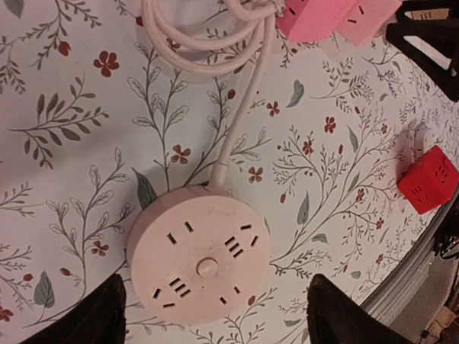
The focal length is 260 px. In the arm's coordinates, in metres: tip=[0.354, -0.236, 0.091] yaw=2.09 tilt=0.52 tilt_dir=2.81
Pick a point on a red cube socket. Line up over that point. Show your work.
Red cube socket: pixel (429, 181)
Where the gripper would land: (175, 235)
Error right in the image ≈ 0.297 m
Error up in the image ≈ 0.008 m
Image right, in the arm's axes = (cos(yaw), sin(yaw)) = (cos(2.09), sin(2.09)) = (-0.496, 0.868)
Image up, in the arm's axes = (-sin(yaw), cos(yaw)) = (-0.868, -0.496)
Move = error right * image right + error up * image up = 0.297 * (-0.496, 0.868) + 0.008 * (-0.868, -0.496) = (-0.154, 0.254) m
Goal = tip + move = (0.354, -0.236) + (-0.154, 0.254) = (0.200, 0.018) m
Length of the move = sqrt((-0.154)^2 + 0.254^2) = 0.297 m
Lined up before moving (within 0.02 m)? 0.297 >= 0.02, so no
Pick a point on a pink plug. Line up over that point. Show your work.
Pink plug: pixel (385, 0)
Where the gripper would land: (175, 235)
Error right in the image ≈ 0.138 m
Error up in the image ≈ 0.162 m
Image right, in the arm's axes = (cos(yaw), sin(yaw)) = (cos(2.09), sin(2.09)) = (-0.496, 0.868)
Image up, in the arm's axes = (-sin(yaw), cos(yaw)) = (-0.868, -0.496)
Move = error right * image right + error up * image up = 0.138 * (-0.496, 0.868) + 0.162 * (-0.868, -0.496) = (-0.209, 0.039) m
Goal = tip + move = (0.354, -0.236) + (-0.209, 0.039) = (0.145, -0.197) m
Length of the move = sqrt((-0.209)^2 + 0.039^2) = 0.213 m
Lined up before moving (within 0.02 m)? 0.213 >= 0.02, so no
